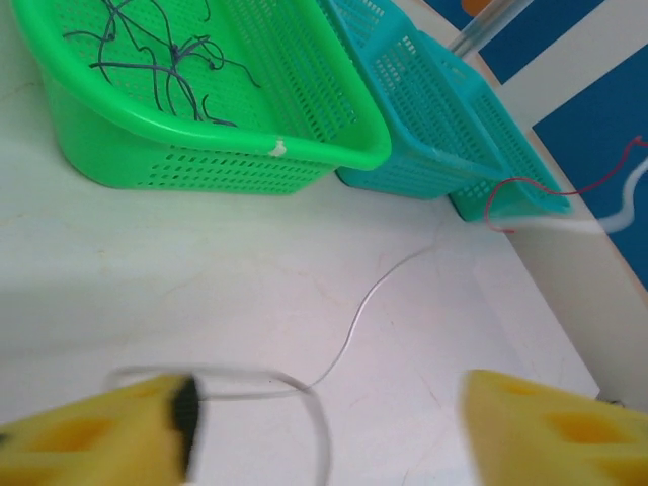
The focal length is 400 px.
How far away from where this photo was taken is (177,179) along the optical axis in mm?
260

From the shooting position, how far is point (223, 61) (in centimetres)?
40.6

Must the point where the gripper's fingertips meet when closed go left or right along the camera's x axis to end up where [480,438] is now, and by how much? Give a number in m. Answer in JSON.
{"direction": "right", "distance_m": 0.032}

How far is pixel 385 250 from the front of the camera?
1.415ft

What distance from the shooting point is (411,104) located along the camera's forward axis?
2.024ft

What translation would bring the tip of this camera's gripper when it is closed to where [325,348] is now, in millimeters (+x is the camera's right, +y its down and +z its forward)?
(-1, 46, 210)

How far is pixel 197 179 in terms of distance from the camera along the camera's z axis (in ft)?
0.876

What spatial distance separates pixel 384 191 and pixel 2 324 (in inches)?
15.26

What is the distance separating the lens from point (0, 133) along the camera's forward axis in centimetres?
22.9

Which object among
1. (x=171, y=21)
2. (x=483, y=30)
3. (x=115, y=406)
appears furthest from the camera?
(x=483, y=30)

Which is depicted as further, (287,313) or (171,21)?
(171,21)

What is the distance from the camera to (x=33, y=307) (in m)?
0.195

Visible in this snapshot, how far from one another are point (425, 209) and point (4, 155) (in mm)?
462

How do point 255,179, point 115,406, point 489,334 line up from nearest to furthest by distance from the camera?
1. point 115,406
2. point 255,179
3. point 489,334

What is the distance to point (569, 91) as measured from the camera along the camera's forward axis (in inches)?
28.36

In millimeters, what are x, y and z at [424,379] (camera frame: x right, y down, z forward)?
(91, 124, 361)

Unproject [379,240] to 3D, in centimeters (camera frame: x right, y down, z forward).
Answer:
(5.9, -0.2, 43.3)

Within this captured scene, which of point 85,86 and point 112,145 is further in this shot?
point 112,145

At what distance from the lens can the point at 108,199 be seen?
251 millimetres

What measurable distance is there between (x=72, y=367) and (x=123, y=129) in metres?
0.120

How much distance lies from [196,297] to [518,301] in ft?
1.684

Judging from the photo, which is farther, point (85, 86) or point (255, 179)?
point (255, 179)

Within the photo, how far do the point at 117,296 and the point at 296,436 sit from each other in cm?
13.8

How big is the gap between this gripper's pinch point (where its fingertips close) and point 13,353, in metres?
0.169

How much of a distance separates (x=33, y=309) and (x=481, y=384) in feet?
0.684

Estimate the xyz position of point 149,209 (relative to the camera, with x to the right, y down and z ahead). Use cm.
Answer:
(-11.8, -2.2, 26.7)

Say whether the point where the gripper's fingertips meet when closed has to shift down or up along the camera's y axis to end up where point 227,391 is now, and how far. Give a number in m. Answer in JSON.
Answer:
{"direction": "down", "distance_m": 0.054}
